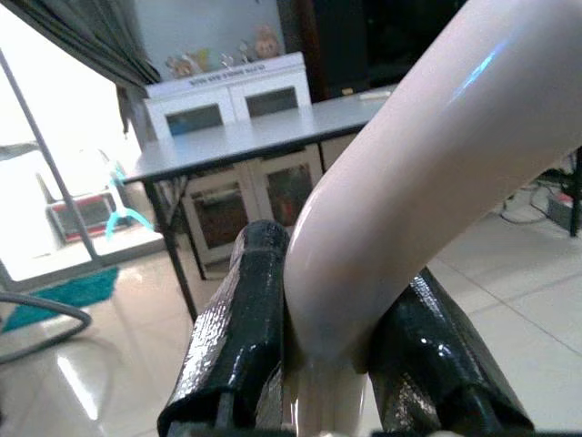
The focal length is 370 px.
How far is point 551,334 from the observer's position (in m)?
0.95

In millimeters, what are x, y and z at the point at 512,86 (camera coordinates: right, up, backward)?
(39, 22, -64)

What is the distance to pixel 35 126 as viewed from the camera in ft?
5.07

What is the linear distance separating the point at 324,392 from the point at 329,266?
3.4 centimetres

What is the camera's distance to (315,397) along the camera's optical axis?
78mm

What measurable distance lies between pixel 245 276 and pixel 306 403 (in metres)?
0.03

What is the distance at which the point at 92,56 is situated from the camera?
144.8cm

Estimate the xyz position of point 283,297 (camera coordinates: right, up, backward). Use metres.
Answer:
(-0.001, -0.014, -0.063)

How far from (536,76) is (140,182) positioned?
0.95 m

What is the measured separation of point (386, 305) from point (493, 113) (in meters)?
0.04

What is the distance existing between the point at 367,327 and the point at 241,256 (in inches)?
1.12

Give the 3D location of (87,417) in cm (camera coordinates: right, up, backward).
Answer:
(-55.2, -56.1, -101.4)

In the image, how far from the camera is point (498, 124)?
6.8 centimetres

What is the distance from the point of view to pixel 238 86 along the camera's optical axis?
1363 millimetres

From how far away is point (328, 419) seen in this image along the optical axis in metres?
0.09

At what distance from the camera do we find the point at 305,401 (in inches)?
3.06

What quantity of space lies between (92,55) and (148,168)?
812mm

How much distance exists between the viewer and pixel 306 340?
0.211 feet
